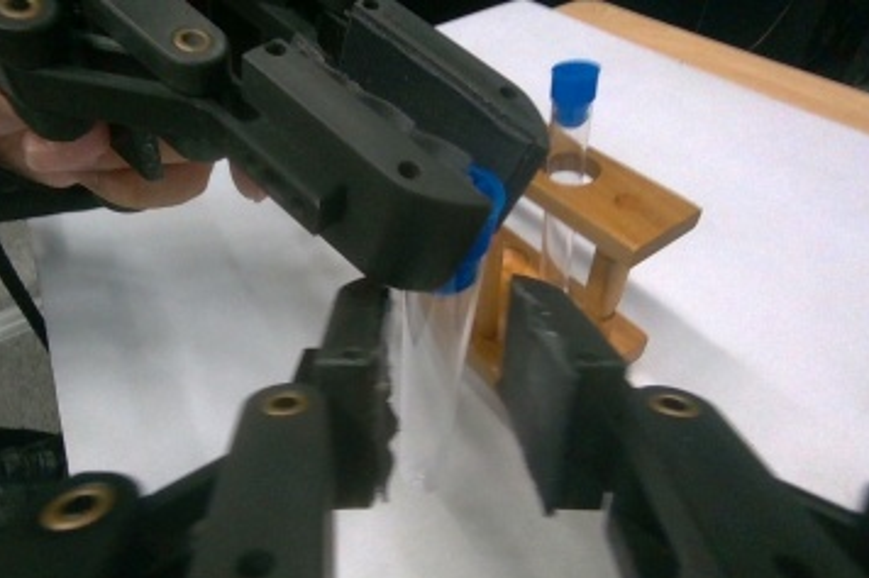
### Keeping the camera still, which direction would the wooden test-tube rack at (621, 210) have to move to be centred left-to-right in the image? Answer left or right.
left

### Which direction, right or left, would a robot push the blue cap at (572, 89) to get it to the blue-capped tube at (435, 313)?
left

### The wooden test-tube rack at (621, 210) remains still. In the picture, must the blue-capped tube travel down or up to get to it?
up

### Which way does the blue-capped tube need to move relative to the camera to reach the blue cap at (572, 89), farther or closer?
farther

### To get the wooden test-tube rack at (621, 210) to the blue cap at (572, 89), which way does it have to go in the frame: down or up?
up

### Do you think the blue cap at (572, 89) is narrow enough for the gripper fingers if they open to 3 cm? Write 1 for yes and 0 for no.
1

